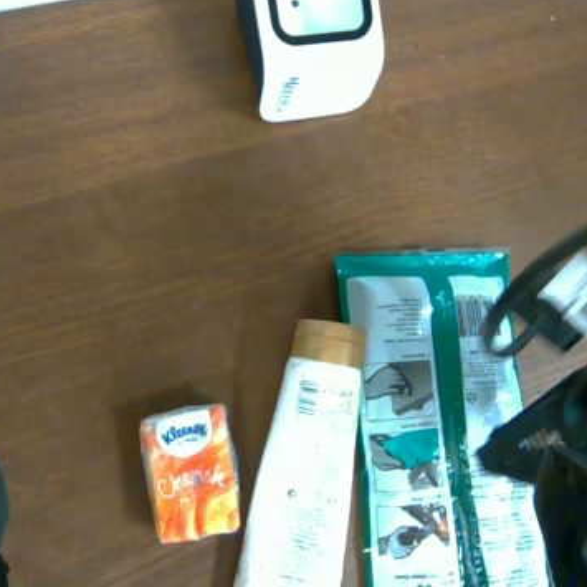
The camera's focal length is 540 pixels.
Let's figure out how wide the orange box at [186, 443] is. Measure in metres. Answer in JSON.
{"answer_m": 0.054}
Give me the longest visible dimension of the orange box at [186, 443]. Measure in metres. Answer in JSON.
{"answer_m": 0.079}
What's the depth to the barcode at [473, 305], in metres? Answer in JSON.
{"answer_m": 0.399}
